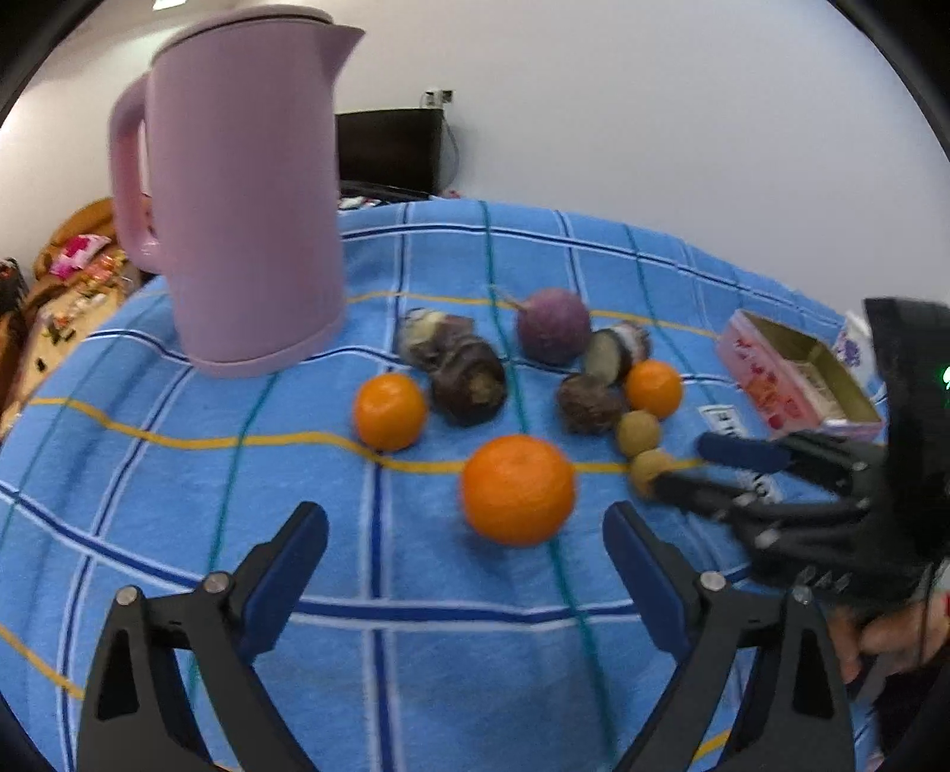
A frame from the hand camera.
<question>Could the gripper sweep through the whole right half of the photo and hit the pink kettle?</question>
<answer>no</answer>
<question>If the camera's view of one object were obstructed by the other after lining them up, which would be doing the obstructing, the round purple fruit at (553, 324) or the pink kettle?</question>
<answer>the pink kettle</answer>
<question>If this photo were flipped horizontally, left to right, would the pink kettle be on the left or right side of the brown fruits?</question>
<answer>right</answer>
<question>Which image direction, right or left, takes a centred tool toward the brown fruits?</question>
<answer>right</answer>
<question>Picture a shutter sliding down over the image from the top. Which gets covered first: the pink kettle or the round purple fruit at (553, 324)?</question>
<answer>the pink kettle</answer>
